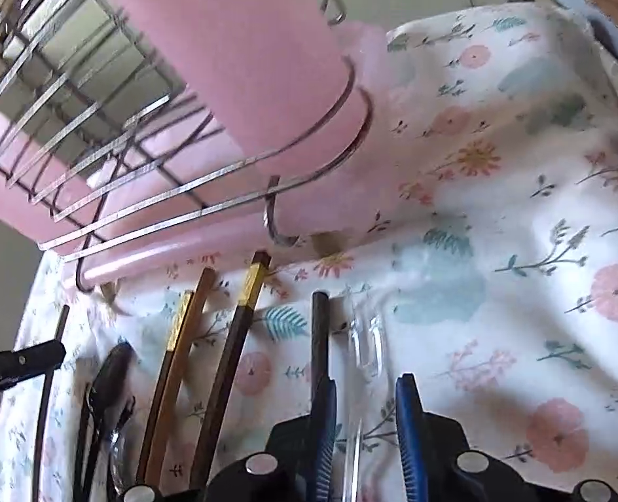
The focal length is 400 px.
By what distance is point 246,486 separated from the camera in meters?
0.07

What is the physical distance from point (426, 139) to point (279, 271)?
0.338 feet

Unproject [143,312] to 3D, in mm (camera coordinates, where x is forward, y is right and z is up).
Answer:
(245, -109, -37)

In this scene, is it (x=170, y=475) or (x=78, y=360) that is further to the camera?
(x=78, y=360)

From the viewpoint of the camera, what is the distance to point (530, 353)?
0.12 metres

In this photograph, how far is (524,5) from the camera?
0.700ft

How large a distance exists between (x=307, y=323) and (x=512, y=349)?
0.297 feet

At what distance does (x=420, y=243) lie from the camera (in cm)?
17.5

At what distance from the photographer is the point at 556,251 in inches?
5.40

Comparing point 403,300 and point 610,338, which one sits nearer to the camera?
point 610,338

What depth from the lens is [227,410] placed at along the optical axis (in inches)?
6.87

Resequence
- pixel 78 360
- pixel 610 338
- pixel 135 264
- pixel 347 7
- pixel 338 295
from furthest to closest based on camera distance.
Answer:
pixel 347 7, pixel 78 360, pixel 135 264, pixel 338 295, pixel 610 338

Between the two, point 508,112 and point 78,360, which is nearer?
point 508,112

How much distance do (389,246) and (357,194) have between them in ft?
0.10

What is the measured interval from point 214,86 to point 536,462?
0.557 ft

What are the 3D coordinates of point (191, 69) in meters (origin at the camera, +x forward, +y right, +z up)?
(0.133, -0.044, 0.066)

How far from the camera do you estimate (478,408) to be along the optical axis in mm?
120

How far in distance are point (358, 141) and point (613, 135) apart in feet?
0.38

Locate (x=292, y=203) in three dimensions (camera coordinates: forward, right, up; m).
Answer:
(0.177, -0.008, 0.021)

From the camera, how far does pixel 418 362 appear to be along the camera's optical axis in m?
0.14

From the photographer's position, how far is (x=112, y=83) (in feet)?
3.22

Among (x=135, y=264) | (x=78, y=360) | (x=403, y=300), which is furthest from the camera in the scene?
(x=78, y=360)

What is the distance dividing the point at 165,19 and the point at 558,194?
162mm
